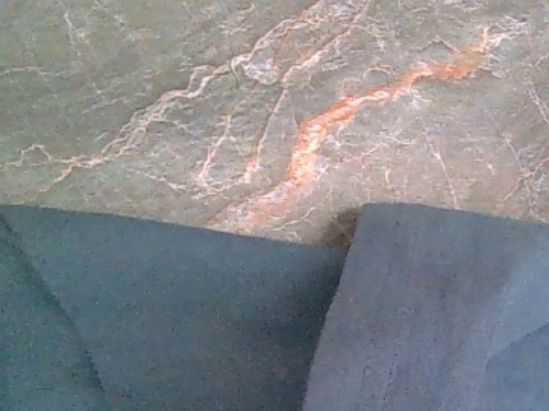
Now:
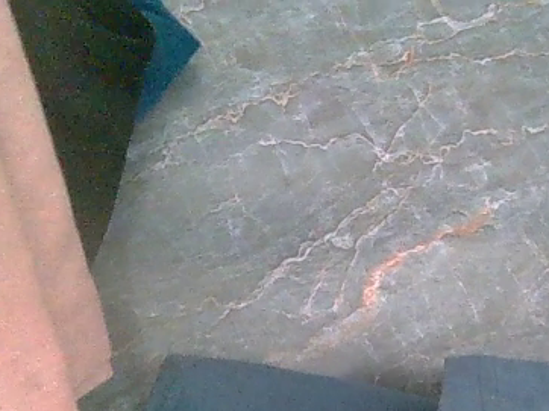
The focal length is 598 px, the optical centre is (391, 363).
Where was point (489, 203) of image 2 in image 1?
[487, 36]
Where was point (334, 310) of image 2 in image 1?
[245, 180]
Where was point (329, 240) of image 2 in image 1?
[240, 67]
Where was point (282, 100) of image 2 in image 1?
out of view
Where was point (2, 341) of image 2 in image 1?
out of view
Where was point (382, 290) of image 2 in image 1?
[322, 156]
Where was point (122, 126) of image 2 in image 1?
out of view
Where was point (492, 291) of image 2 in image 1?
[481, 171]
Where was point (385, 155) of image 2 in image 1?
out of view
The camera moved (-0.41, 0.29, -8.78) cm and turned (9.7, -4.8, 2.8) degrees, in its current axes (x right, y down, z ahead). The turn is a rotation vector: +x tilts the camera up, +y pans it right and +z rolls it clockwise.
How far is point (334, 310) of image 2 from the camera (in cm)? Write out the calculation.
Same point in image 1: (245, 180)
Lens distortion: small
With the camera's turn undone = (245, 180) rotated by (-9.7, 4.8, -2.8) degrees = (295, 294)
Parallax in x = 295 - 334 = -39 px
Pixels from centre = 295 - 391 = -96 px
Depth = (focal length * move right - pixels from centre * move ahead) / parallax = (598 * (-0.41) - (-96) * (-8.78)) / (-39) = (-245.18 - 842.88) / (-39) = -1088.06 / (-39) = 27.9 cm
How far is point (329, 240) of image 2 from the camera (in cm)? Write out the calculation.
Same point in image 1: (240, 67)
Lens distortion: small
With the camera's turn undone = (240, 67) rotated by (-9.7, 4.8, -2.8) degrees = (289, 194)
Parallax in y = 194 - 240 = -46 px
Pixels from centre = 194 - 363 = -169 px
Depth = (focal length * move down - pixels from centre * move ahead) / parallax = (598 * 0.29 - (-169) * (-8.78)) / (-46) = (173.42 - 1483.82) / (-46) = -1310.4 / (-46) = 28.5 cm
